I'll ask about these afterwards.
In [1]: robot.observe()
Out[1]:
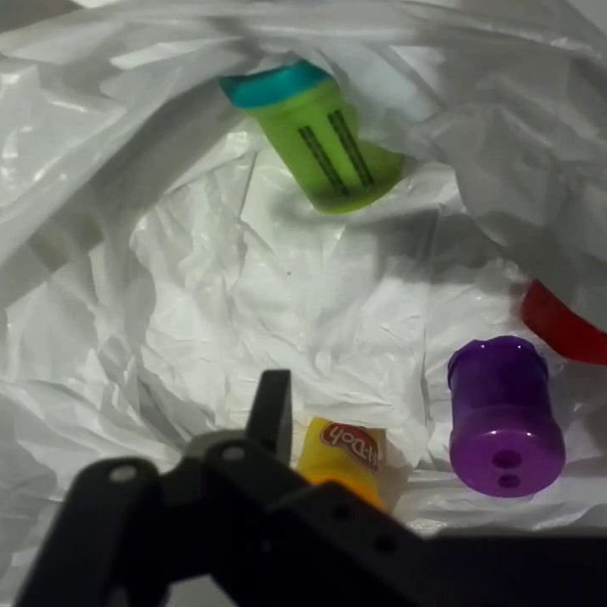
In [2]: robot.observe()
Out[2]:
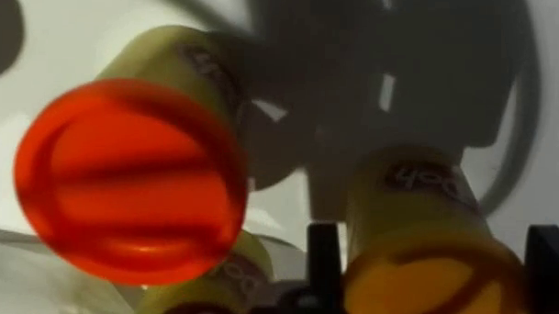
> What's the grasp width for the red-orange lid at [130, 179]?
Measured across, the red-orange lid at [130, 179] comes to 2.0 inches.
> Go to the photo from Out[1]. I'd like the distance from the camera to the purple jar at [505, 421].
The range from the camera to the purple jar at [505, 421] is 9.6 inches.
